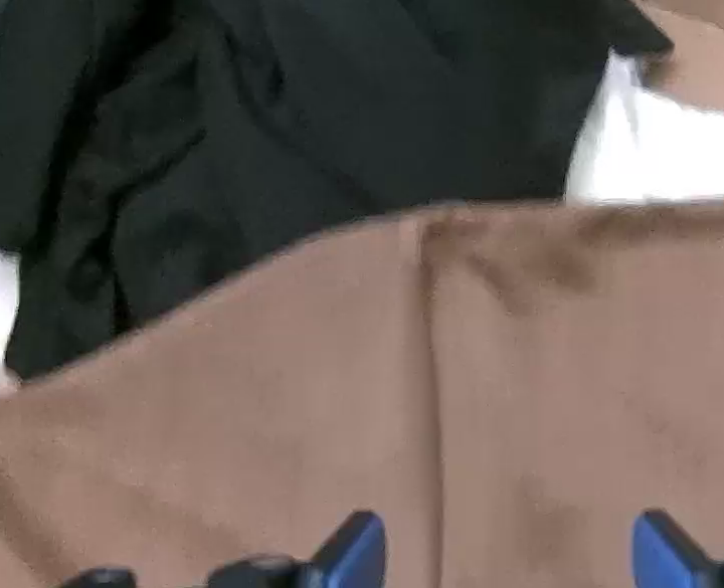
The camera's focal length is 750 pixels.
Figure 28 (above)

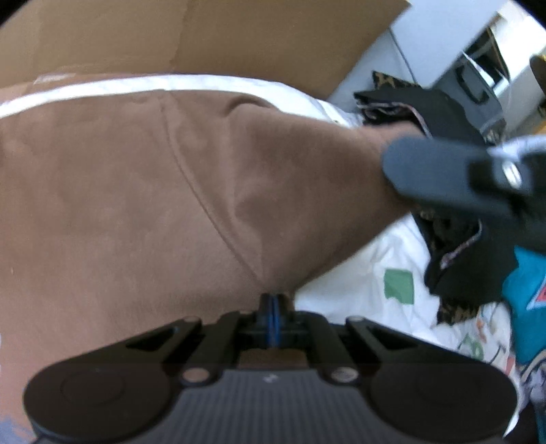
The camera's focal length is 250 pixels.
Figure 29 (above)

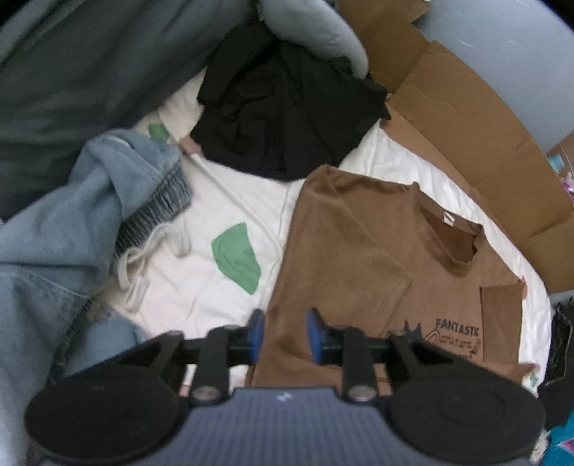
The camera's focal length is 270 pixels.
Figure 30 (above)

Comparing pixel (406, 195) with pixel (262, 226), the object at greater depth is pixel (406, 195).
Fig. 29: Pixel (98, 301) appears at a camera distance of 12 centimeters.
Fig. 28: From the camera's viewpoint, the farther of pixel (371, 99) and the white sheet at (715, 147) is the white sheet at (715, 147).
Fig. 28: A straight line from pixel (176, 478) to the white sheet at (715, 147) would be 27 centimeters long.
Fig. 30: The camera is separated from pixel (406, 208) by 38 centimeters.
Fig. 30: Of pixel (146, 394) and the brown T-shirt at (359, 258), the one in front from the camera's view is pixel (146, 394).
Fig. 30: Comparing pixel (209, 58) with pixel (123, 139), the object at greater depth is pixel (209, 58).
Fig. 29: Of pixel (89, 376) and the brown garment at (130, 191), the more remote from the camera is the brown garment at (130, 191).
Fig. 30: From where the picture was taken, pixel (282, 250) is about 30 centimeters away.
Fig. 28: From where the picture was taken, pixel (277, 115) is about 27 centimeters away.
